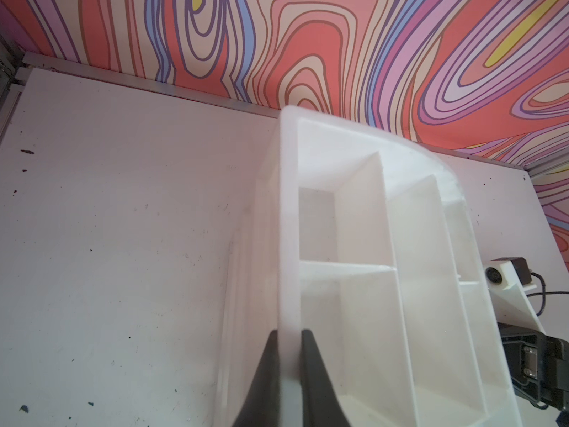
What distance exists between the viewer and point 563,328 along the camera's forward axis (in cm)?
51.0

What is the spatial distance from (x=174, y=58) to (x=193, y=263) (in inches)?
12.03

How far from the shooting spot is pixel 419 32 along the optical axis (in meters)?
0.357

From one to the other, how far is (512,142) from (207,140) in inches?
29.24

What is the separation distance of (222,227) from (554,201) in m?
0.904

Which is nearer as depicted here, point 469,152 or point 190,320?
point 190,320

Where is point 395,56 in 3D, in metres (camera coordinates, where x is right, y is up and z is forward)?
(0.186, 0.246, 0.391)

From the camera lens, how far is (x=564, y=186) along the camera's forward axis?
636mm

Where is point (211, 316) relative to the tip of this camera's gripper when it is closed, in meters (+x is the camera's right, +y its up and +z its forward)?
(-0.096, -0.076, 0.216)

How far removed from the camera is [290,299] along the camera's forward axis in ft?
0.292

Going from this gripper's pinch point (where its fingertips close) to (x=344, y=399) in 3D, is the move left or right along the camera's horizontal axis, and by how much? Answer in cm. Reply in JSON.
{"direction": "right", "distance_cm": 4.1}

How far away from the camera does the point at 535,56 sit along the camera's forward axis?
0.396 m

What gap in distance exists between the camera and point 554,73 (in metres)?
0.426

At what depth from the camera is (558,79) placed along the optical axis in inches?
17.16

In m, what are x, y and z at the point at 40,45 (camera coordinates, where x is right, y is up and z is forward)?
(-0.363, 0.234, 0.357)

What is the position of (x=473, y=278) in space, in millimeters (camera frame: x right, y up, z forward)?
(143, -46, 177)

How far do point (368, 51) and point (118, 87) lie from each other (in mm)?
400

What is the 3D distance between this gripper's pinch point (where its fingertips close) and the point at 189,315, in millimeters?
252

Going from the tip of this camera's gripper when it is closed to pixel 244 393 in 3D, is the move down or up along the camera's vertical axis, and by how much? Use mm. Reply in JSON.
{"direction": "down", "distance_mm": 56}

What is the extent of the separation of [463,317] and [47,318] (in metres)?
0.393

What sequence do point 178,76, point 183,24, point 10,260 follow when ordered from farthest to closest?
point 178,76 > point 183,24 > point 10,260

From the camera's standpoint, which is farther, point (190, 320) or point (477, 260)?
point (190, 320)

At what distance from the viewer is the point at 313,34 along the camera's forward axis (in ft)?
1.171

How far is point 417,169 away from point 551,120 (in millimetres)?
649

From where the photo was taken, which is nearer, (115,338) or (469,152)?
(115,338)

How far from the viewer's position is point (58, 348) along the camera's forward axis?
10.23 inches

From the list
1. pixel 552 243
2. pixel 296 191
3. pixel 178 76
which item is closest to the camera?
pixel 296 191
